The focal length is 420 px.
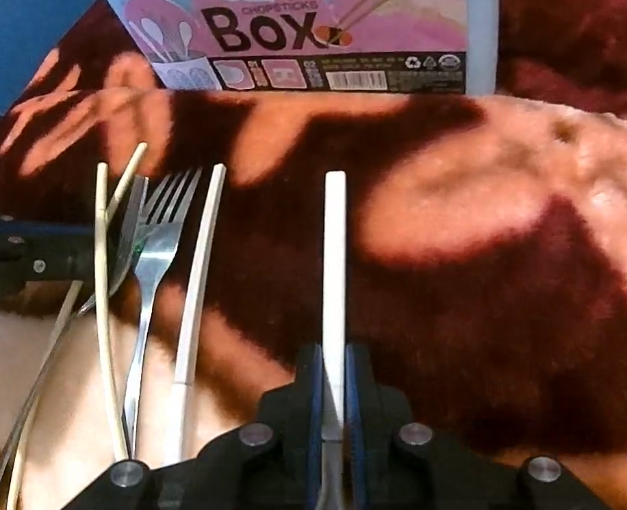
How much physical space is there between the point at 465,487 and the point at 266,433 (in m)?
0.040

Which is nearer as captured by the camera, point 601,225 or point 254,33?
point 601,225

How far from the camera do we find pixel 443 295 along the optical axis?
0.124m

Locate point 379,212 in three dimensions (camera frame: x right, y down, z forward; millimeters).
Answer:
(23, -15, 143)

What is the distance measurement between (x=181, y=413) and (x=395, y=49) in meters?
0.155

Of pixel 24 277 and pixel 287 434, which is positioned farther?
pixel 24 277

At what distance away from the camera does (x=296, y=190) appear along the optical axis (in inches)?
6.14

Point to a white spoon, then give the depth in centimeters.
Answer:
(335, 250), 13.3 centimeters

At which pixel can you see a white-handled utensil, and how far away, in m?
(198,266), 0.146 m

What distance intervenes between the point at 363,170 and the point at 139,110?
0.140 metres

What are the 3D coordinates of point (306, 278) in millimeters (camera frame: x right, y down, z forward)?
(-2, 8, 139)

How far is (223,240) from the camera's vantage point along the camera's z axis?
0.155m

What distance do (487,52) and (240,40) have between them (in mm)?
106

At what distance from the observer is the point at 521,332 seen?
0.112 m

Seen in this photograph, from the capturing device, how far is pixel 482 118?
0.485 ft

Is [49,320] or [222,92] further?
[222,92]

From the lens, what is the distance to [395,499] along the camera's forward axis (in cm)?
6.7

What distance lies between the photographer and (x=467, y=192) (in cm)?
13.7

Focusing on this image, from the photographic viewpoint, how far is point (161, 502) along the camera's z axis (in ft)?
0.214

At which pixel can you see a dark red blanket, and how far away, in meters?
[601,250], 0.114 meters
